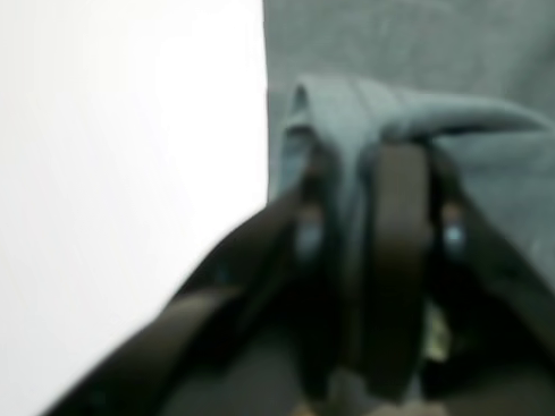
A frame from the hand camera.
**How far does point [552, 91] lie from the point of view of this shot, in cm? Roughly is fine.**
22 centimetres

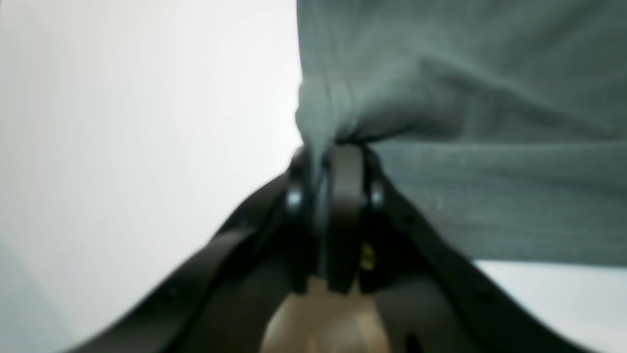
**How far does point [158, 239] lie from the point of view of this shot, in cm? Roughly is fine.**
20 centimetres

